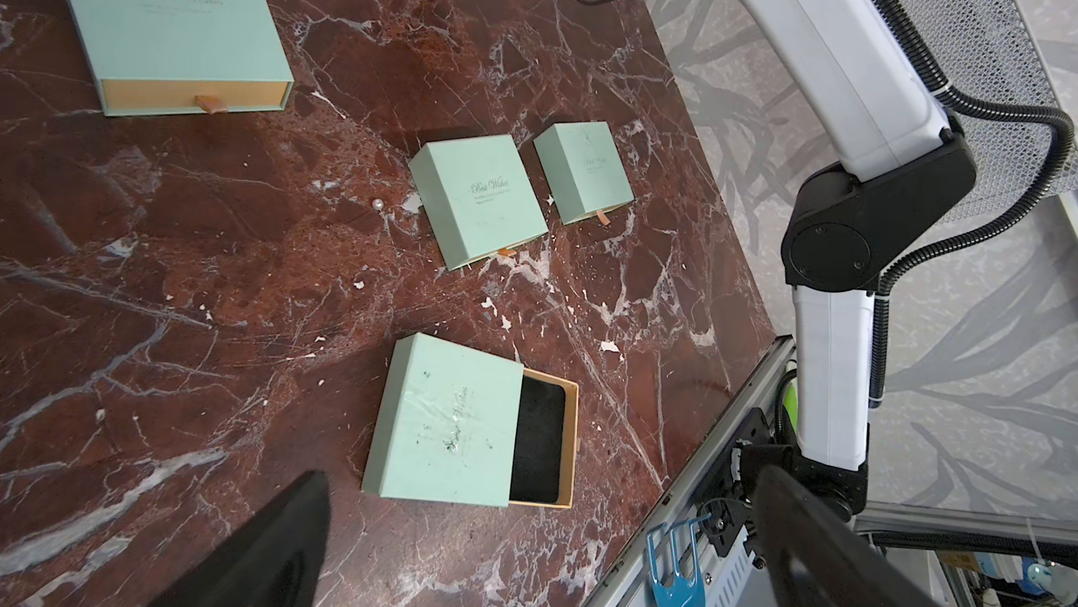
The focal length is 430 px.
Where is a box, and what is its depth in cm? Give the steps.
Location: (469, 176)
Edge pixels: (455, 139), (498, 250)
Size in pixels = √((498 − 455)² + (250 − 139)²) = 119 px
Actual size ≈ 9.2 cm
Distance = focal length × actual size ÷ size in pixels = 430 × 9.2 ÷ 119 = 33.2 cm
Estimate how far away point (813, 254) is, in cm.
32.7
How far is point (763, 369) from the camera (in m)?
0.66
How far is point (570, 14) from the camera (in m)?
0.58
